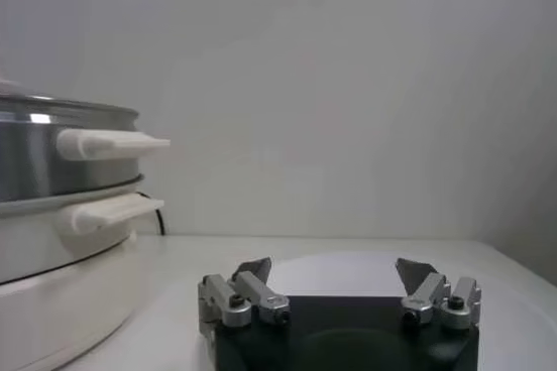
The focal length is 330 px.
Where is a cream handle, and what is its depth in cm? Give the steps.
Position in the image: (84, 144)
Endpoints: (57, 144), (169, 144)
Apparent span = 169 − 57 = 112 px
Actual span ≈ 9.2 cm
Distance from the camera = focal length × actual span / apparent span = 330 × 9.2 / 112 = 27.1 cm
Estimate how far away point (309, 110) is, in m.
0.624
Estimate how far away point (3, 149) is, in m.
0.225
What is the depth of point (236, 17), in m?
0.601
